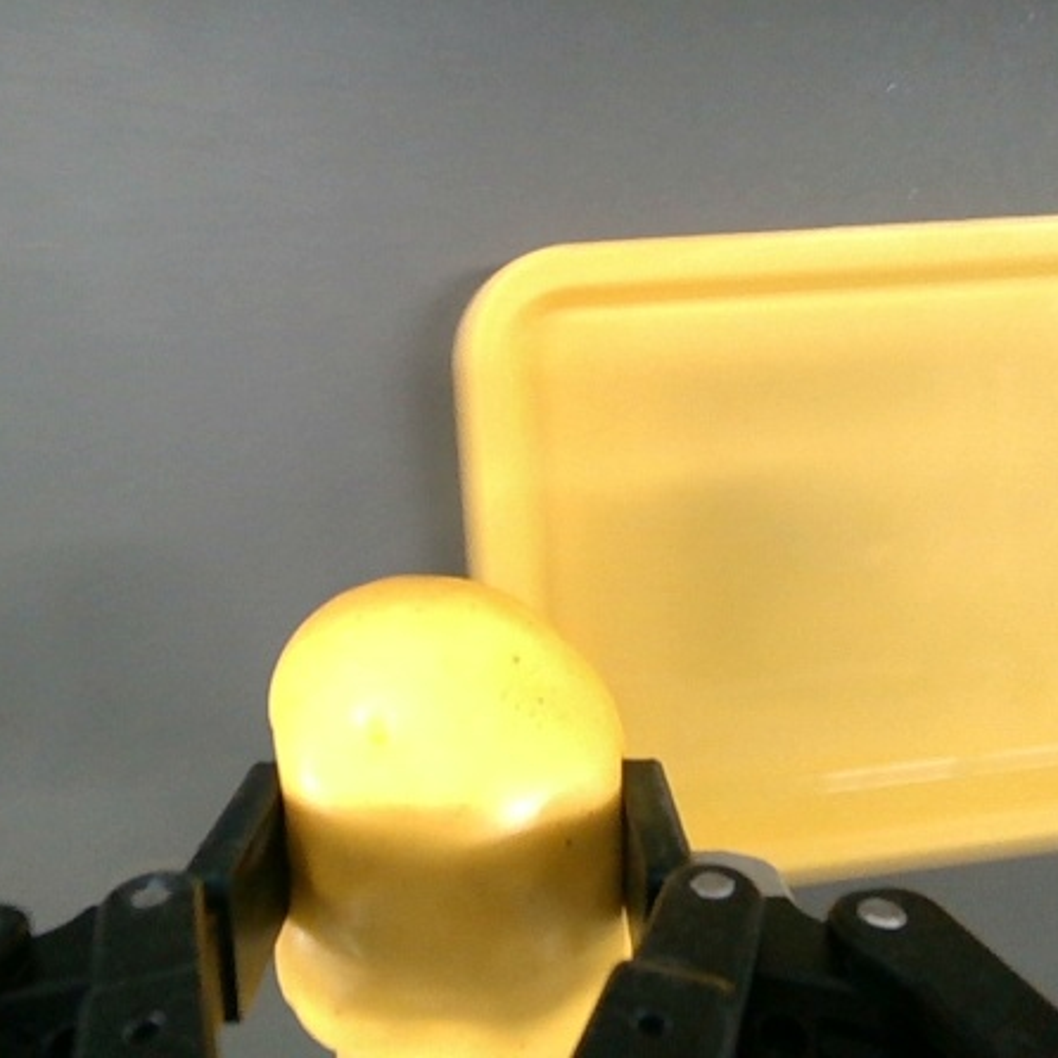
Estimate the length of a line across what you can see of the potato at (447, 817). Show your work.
Physical size ≈ 5.2 cm
Opposite edges: (285, 821), (622, 814)
Size in pixels = √((622 − 285)² + (821 − 814)²) = 337 px
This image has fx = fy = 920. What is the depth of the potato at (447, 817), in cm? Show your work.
Distance from the camera = focal length × physical size / size in pixels = 920 × 5.2 / 337 = 14.2 cm
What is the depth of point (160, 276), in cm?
31.7
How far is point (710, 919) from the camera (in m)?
0.11
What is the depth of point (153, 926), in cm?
10.8
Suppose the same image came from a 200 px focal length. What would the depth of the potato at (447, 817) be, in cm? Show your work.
Distance from the camera = focal length × physical size / size in pixels = 200 × 5.2 / 337 = 3.1 cm
